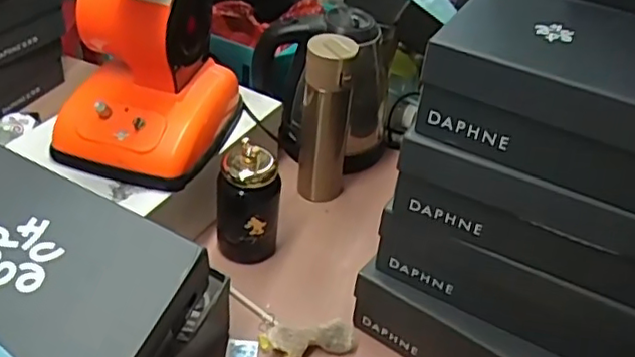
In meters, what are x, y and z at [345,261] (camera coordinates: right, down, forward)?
(0.038, 0.113, 0.870)

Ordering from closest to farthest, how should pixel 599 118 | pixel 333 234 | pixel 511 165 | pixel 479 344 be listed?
pixel 599 118
pixel 511 165
pixel 479 344
pixel 333 234

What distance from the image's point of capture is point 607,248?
0.548m

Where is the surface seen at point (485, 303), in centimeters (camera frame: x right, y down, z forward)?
(17.1, 12.7, 65.2)

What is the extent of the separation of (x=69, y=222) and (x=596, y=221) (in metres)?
0.470

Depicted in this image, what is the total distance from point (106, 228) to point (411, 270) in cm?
31.4

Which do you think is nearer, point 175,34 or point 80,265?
point 80,265

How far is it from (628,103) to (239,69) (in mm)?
615

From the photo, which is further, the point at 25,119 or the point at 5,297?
the point at 25,119

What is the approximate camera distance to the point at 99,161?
74.9 cm

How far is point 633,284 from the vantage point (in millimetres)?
554

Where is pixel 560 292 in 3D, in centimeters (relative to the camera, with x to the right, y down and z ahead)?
(22.6, 10.6, 59.7)

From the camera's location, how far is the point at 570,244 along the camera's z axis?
562 mm

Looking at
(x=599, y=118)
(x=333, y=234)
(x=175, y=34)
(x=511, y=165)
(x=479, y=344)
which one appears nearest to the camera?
(x=599, y=118)

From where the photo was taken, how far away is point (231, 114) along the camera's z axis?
2.839ft

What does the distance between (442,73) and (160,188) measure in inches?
14.56

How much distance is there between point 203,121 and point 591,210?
1.523 feet

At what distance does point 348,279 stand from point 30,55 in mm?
612

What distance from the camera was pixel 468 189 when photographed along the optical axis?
0.580 meters

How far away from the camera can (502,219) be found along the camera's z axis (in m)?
0.582

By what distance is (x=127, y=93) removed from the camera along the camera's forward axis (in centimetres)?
75.4

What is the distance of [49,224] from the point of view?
0.597m

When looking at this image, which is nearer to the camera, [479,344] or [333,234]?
[479,344]
